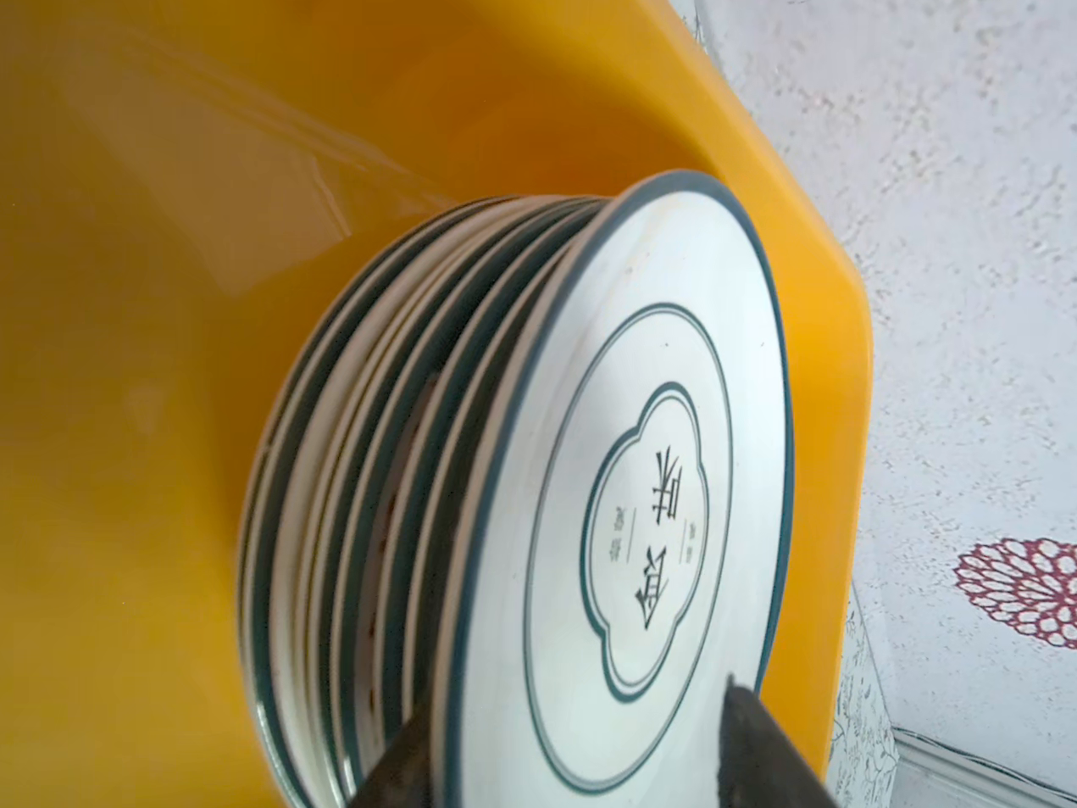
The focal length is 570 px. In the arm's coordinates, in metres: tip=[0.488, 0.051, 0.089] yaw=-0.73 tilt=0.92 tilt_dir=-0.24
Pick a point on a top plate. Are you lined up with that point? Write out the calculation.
Top plate: at (617, 507)
Where the gripper would land if it went straight down: (530, 692)
Offset right in the picture ≈ 0.037 m
Offset up in the picture ≈ 0.022 m
Picture right, in the arm's axes = (cos(yaw), sin(yaw)) = (cos(-0.73), sin(-0.73)) = (0.745, -0.667)
Picture up, in the arm's axes = (-sin(yaw), cos(yaw)) = (0.667, 0.745)
Move = offset right * picture right + offset up * picture up = 0.037 * (0.745, -0.667) + 0.022 * (0.667, 0.745) = (0.042, -0.008) m
Target = tip + move = (0.488, 0.051) + (0.042, -0.008) = (0.530, 0.043) m
Length of the move = sqrt(0.042^2 + (-0.008)^2) = 0.043 m
Lined up (within 0.02 m)? 0.043 >= 0.02, so no
